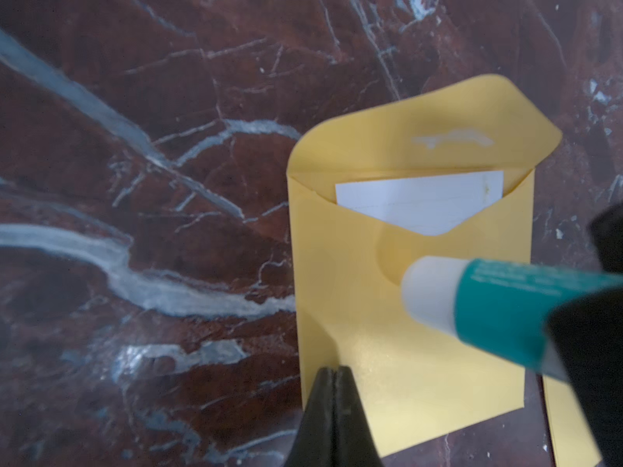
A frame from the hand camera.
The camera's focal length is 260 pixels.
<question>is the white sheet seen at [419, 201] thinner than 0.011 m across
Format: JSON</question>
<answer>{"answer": false}</answer>
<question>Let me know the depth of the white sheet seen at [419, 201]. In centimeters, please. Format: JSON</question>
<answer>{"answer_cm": 10.3}</answer>
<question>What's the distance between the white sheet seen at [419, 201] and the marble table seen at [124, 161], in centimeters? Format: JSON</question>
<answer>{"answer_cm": 9.7}</answer>
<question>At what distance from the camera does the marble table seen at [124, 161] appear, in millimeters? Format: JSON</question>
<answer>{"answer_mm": 73}</answer>
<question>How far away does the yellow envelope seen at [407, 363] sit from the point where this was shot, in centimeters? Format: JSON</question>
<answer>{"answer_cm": 10.9}</answer>
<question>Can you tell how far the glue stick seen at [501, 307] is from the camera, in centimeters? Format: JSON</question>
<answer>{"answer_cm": 5.9}</answer>
